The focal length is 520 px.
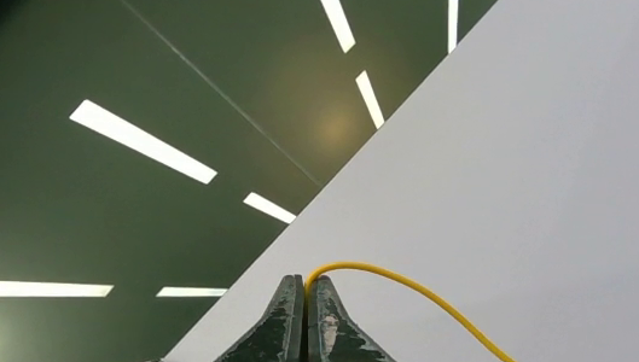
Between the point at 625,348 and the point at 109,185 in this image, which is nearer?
the point at 625,348

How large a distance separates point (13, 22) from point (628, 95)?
3.952ft

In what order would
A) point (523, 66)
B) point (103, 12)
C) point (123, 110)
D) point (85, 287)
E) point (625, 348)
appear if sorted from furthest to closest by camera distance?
1. point (85, 287)
2. point (123, 110)
3. point (103, 12)
4. point (523, 66)
5. point (625, 348)

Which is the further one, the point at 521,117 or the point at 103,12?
the point at 103,12

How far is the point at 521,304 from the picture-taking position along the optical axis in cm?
69.4

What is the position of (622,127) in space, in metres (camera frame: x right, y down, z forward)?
(0.406, -0.071, 0.704)

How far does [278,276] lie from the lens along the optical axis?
0.779 meters

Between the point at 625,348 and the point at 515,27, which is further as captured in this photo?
the point at 515,27

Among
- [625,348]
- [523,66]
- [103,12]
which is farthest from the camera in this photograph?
[103,12]

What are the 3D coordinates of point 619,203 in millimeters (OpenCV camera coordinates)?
(396, 30, 688)

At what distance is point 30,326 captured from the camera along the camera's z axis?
1555 millimetres

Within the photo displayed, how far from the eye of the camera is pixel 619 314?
2.181 feet

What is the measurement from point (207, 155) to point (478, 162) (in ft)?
3.729

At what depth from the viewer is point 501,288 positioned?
0.703 metres

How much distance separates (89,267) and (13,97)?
24.60 inches

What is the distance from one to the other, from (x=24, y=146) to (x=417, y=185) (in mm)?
1065

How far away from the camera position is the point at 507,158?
0.732m

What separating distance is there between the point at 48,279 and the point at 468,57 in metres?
1.417

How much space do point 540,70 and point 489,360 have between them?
40.7cm

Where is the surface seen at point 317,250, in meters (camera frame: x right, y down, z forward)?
(-0.004, 0.104, 0.773)

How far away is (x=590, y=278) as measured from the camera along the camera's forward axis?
0.680 metres

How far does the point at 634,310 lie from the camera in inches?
26.02

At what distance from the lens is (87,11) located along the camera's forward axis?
1273 mm
